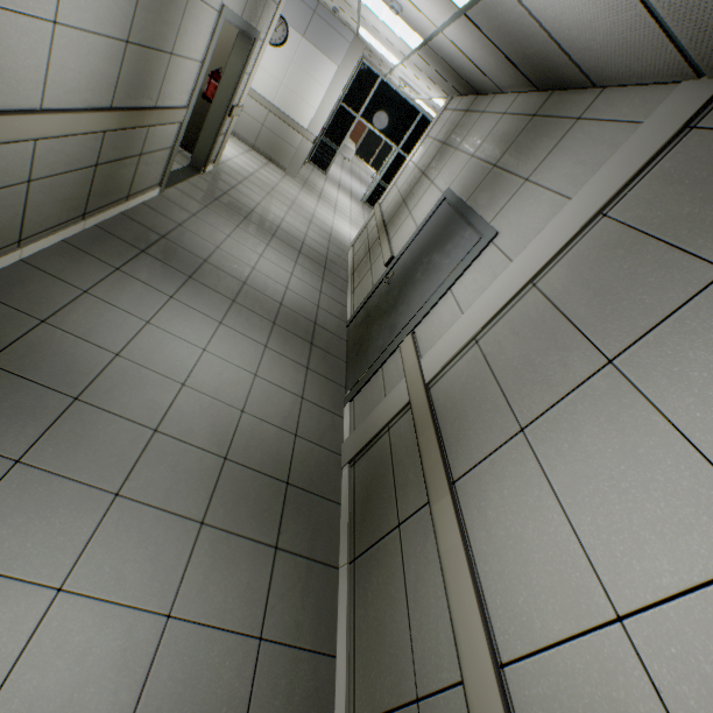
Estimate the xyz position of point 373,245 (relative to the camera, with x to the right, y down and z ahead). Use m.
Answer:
(0.29, -1.92, 6.48)

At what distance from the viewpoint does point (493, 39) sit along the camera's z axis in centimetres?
325

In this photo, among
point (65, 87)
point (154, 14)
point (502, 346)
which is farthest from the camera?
point (154, 14)

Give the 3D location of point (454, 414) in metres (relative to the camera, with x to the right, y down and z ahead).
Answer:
(0.61, 0.36, 2.32)

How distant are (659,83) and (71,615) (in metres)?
4.08

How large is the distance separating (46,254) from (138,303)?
0.76 meters

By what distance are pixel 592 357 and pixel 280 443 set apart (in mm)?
2290

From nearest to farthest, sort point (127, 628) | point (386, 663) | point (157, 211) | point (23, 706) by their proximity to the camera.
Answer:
point (23, 706)
point (127, 628)
point (386, 663)
point (157, 211)

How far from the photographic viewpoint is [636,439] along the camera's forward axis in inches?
53.4

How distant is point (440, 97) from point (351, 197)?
5.60 metres

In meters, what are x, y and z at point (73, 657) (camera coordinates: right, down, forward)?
(-1.19, 1.27, 1.54)

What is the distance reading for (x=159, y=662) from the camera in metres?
1.68

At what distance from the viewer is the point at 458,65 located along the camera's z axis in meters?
4.70

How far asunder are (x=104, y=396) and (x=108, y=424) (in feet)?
0.75

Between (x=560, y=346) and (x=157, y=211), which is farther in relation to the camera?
(x=157, y=211)

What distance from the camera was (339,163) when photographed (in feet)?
56.3

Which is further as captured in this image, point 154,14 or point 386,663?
point 154,14

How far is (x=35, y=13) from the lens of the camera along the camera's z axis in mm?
1960

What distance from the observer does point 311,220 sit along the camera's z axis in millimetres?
8120

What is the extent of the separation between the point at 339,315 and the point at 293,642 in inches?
161

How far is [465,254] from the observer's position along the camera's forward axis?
10.6 feet

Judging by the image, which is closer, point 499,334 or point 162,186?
point 499,334

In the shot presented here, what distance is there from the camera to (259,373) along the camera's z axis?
3.53 meters
